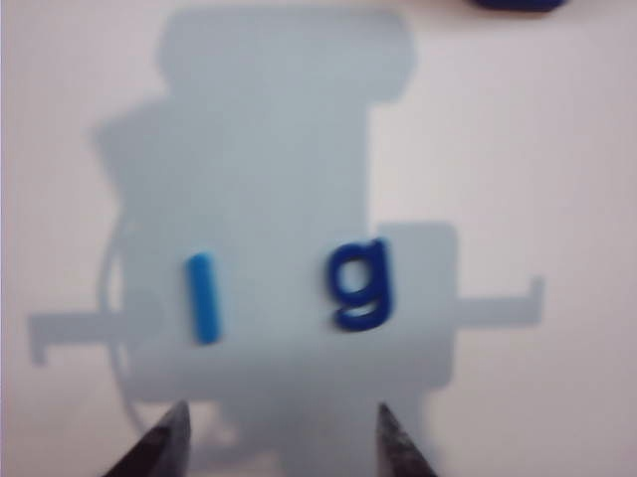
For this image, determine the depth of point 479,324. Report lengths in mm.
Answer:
about 180 mm
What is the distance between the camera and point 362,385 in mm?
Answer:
about 179 mm
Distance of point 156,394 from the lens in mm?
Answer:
about 172 mm
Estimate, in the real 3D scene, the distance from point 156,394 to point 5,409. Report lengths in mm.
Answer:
about 55 mm
